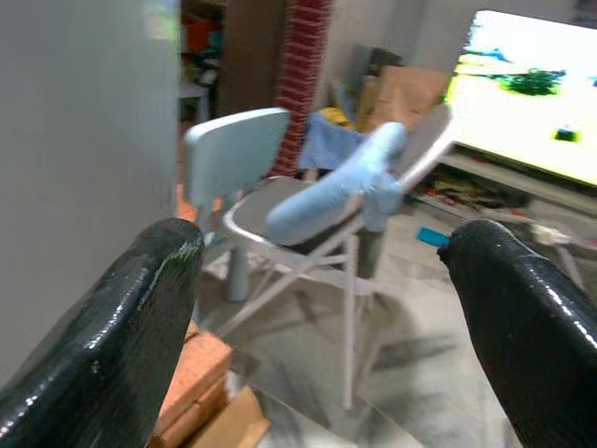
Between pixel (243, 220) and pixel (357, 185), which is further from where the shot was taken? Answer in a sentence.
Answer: Of pixel (357, 185) and pixel (243, 220), the camera is farther from pixel (243, 220).
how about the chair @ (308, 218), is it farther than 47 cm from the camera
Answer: yes
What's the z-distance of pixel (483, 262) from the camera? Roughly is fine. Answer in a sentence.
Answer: The distance between the camera and pixel (483, 262) comes out to 8 cm.
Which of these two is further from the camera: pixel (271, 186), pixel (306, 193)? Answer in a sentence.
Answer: Measured from the camera, the farther of pixel (271, 186) and pixel (306, 193) is pixel (271, 186).
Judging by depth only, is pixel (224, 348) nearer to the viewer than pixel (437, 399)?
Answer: yes
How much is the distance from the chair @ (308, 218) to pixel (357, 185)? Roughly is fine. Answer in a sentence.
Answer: As the crow flies, the chair @ (308, 218) to pixel (357, 185) is 12 cm.
